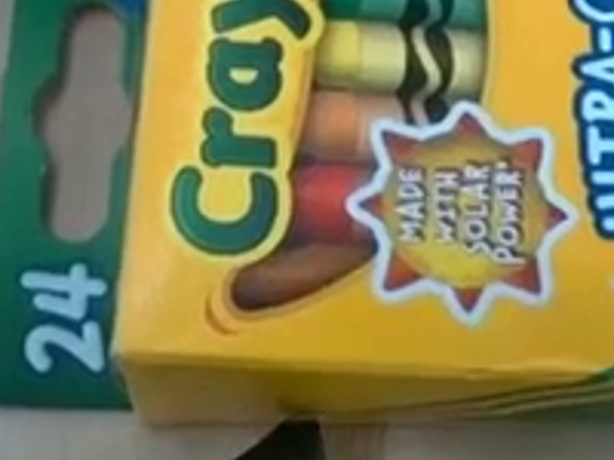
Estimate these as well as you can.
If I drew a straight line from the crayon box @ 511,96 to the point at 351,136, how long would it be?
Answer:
18 millimeters.
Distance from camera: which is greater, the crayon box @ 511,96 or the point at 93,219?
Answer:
The point at 93,219.
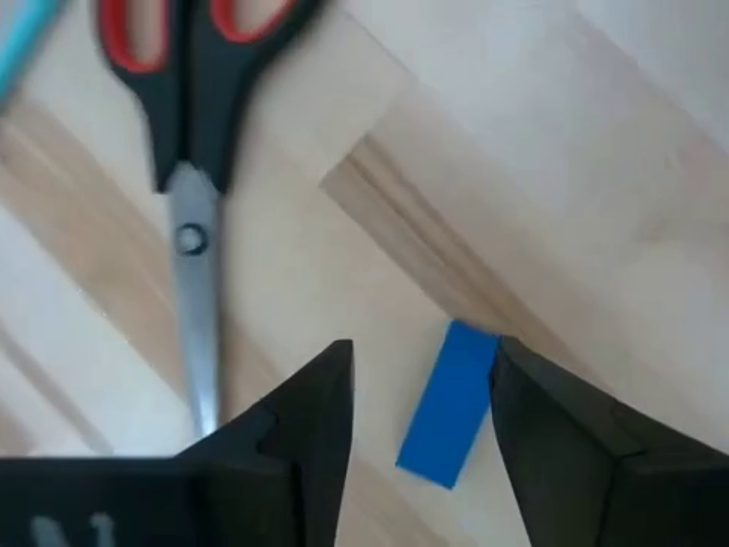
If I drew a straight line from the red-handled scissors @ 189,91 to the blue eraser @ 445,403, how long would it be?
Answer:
124 millimeters.
